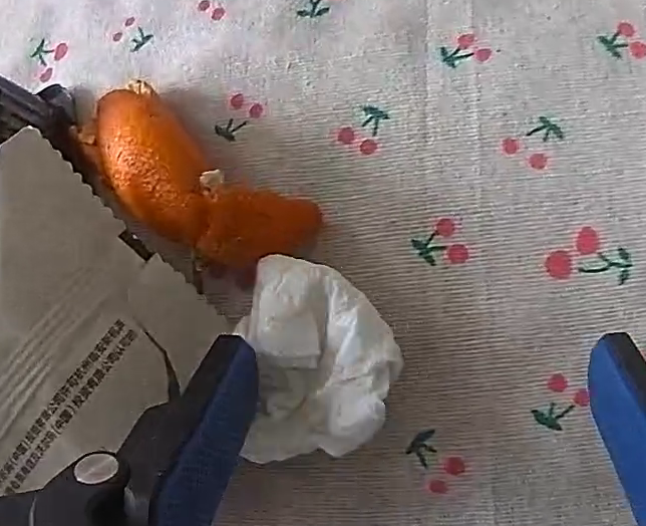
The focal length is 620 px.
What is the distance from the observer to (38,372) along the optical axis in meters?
0.11

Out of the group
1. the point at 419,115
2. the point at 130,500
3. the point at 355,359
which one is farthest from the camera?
the point at 419,115

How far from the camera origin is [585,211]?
0.13 metres

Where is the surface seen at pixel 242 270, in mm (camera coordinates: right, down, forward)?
(-19, 2, 145)

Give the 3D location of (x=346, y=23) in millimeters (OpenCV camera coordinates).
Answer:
(5, -61, 151)

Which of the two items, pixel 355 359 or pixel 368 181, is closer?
pixel 355 359

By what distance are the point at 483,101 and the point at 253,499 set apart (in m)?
0.11

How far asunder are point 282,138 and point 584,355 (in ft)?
0.28

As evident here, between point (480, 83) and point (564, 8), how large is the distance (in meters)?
0.03

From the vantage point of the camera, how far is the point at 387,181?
140 millimetres

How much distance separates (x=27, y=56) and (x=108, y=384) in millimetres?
122

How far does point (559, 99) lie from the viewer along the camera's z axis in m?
0.13

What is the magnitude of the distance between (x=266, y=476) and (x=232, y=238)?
5.4 centimetres

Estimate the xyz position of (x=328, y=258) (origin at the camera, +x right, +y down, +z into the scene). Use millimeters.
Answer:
(1, -1, 141)

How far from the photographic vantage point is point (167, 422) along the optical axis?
9.4 centimetres

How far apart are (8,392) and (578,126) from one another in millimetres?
136

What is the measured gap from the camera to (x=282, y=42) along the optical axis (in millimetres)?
155

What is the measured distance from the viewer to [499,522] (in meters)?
0.12

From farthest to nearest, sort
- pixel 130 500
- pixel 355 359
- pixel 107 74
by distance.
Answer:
1. pixel 107 74
2. pixel 355 359
3. pixel 130 500

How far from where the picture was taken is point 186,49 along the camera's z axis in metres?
0.16

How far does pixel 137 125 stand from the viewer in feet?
0.44

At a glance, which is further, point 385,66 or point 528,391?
point 385,66

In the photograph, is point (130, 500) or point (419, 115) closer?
point (130, 500)
